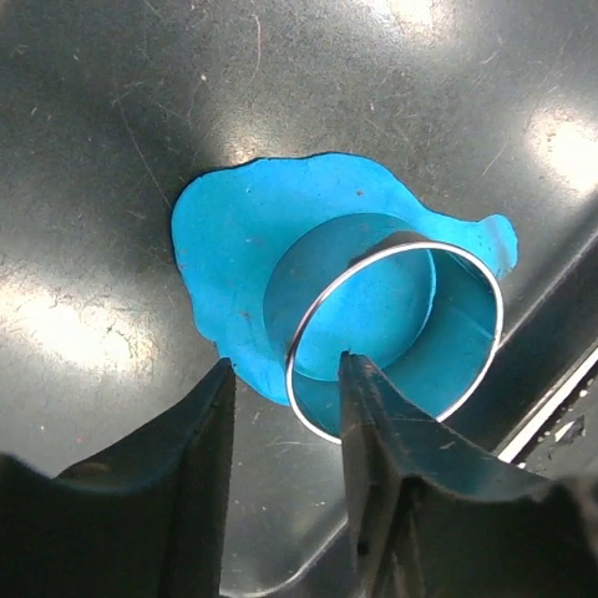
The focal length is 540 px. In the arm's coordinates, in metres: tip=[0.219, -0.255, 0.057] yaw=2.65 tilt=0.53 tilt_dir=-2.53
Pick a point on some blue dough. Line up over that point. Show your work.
Blue dough: pixel (254, 204)
Where the gripper would land: (287, 352)
Offset right in the image ≈ -0.003 m
Offset up in the image ≈ 0.038 m
Image right, in the arm's axes = (cos(yaw), sin(yaw)) = (cos(2.65), sin(2.65)) = (-0.882, 0.472)
Image up, in the arm's axes = (-sin(yaw), cos(yaw)) = (-0.472, -0.882)
Move = offset right × image right + offset up × image up = -0.003 × (-0.882, 0.472) + 0.038 × (-0.472, -0.882) = (-0.015, -0.035) m
Goal = tip + move = (0.219, -0.255) + (-0.015, -0.035) = (0.204, -0.290) m
Length of the move = √((-0.015)² + (-0.035)²) = 0.038 m
Lined up already (within 0.02 m)? 0.038 ≥ 0.02, so no
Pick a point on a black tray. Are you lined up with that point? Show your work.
Black tray: pixel (9, 127)
Where the gripper would land: (287, 352)
Offset right in the image ≈ -0.070 m
Offset up in the image ≈ 0.062 m
Image right, in the arm's axes = (cos(yaw), sin(yaw)) = (cos(2.65), sin(2.65)) = (-0.882, 0.472)
Image up, in the arm's axes = (-sin(yaw), cos(yaw)) = (-0.472, -0.882)
Move = offset right × image right + offset up × image up = -0.070 × (-0.882, 0.472) + 0.062 × (-0.472, -0.882) = (0.032, -0.088) m
Goal = tip + move = (0.219, -0.255) + (0.032, -0.088) = (0.251, -0.343) m
Length of the move = √(0.032² + (-0.088)²) = 0.094 m
Lined up (within 0.02 m)? 0.094 ≥ 0.02, so no
